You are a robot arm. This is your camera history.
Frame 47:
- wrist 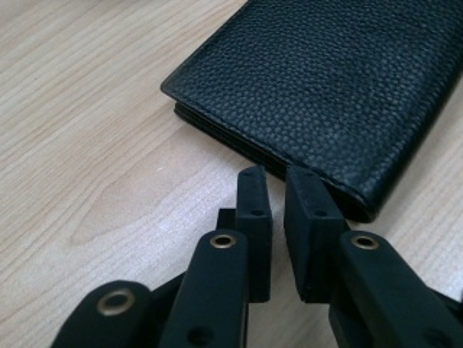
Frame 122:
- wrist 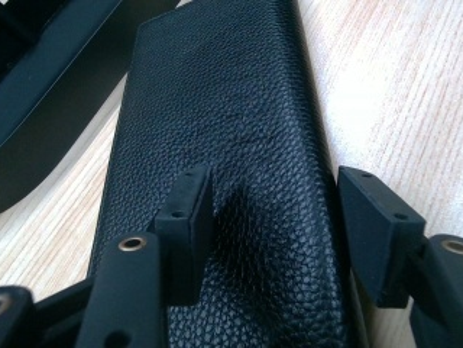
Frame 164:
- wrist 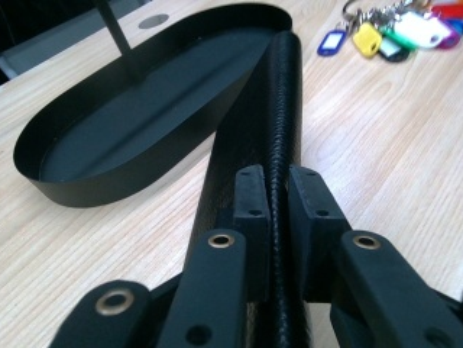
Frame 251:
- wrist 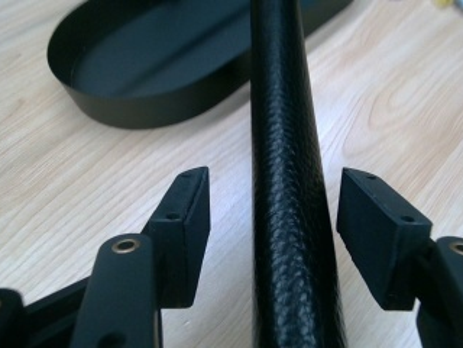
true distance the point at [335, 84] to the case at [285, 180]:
16.2 centimeters
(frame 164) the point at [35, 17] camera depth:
143.4 centimeters
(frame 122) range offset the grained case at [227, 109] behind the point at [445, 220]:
3.0 centimeters
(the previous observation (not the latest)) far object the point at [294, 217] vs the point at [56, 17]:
the point at [56, 17]
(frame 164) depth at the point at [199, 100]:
30.8 centimeters
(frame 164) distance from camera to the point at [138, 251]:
20.7 centimeters
